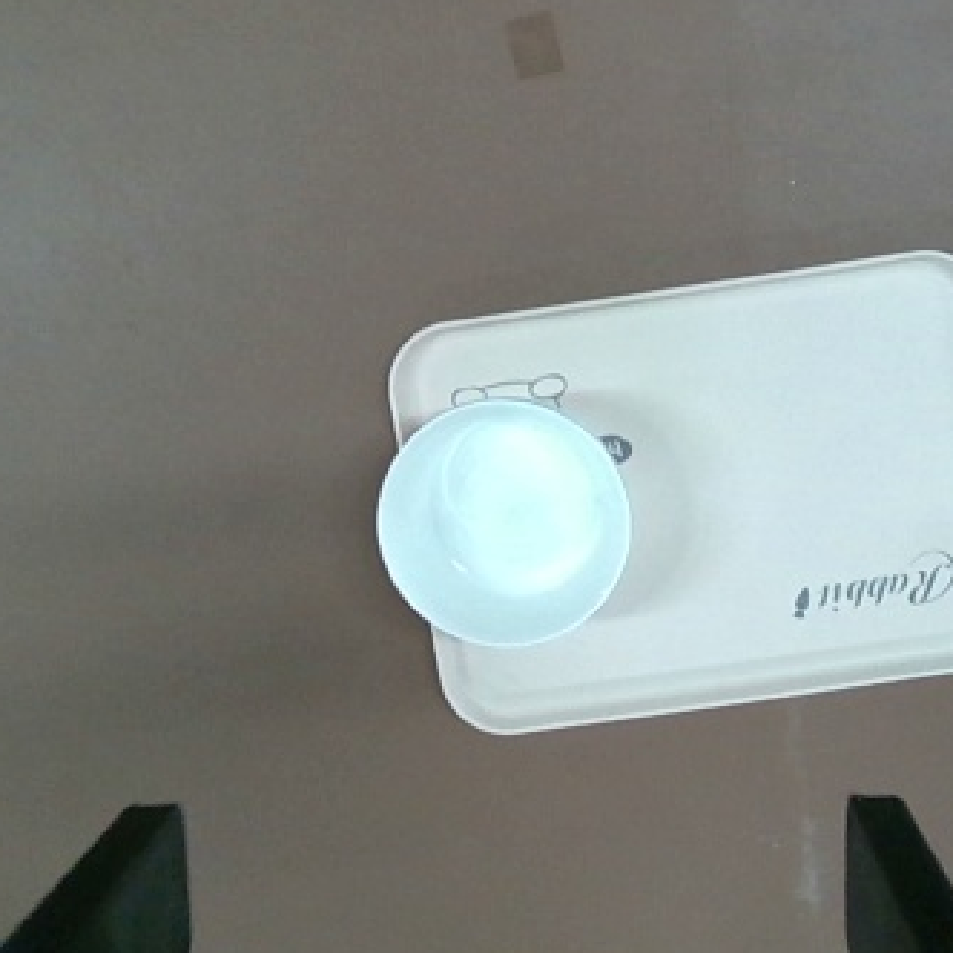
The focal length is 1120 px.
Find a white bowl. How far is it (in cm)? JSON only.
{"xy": [503, 500], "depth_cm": 56.3}
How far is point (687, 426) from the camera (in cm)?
57.1
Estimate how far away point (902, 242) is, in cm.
55.9
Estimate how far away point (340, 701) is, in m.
0.594
